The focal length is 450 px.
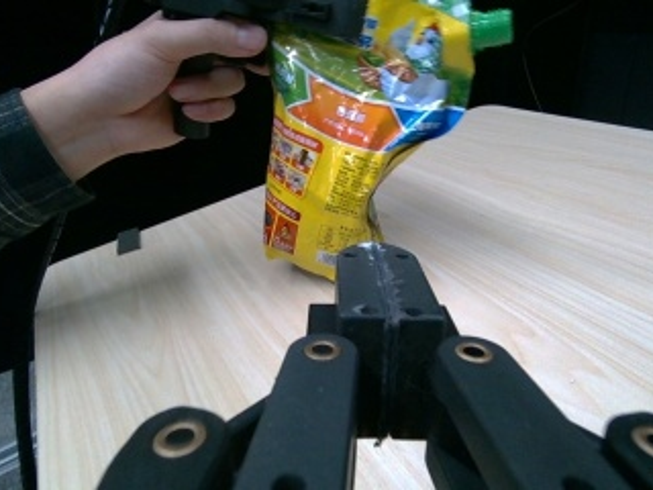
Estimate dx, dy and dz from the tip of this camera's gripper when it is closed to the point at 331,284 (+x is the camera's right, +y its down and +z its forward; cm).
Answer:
(-0.5, 2.2, 20.7)

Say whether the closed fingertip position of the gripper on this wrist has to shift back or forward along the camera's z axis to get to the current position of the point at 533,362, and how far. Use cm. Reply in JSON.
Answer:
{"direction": "forward", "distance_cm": 12.1}

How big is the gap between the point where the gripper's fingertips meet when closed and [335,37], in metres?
0.174

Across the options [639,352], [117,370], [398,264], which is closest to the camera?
[398,264]

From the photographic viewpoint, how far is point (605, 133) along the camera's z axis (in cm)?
47.7

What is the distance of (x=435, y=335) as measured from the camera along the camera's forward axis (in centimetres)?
7.6

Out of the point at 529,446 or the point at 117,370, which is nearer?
the point at 529,446

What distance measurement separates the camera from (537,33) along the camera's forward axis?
4.156 ft

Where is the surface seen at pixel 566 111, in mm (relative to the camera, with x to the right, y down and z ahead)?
(711, -396, 1304)

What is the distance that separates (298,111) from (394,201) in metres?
0.181

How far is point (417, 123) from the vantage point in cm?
25.4

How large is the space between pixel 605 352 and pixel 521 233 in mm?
125

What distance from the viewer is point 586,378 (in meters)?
0.220

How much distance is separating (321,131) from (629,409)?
0.209 meters

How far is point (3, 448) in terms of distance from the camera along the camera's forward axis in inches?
41.80

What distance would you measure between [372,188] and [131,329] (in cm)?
19.3

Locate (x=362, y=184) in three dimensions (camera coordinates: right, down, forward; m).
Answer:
(0.022, -0.036, 0.269)

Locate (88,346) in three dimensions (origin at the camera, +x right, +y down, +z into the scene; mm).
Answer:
(-163, 69, 304)

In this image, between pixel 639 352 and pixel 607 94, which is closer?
pixel 639 352

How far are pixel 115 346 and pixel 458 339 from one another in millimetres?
284

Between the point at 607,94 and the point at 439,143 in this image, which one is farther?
the point at 607,94

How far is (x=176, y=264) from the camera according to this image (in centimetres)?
38.0

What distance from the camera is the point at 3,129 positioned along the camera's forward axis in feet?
0.860

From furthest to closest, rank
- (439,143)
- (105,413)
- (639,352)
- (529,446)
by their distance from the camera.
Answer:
(439,143)
(105,413)
(639,352)
(529,446)

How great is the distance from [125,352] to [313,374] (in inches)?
10.48

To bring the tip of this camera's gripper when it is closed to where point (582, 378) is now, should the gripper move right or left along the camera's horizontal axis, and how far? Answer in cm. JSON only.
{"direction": "right", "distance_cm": 11.9}

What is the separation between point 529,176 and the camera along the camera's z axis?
1.369ft
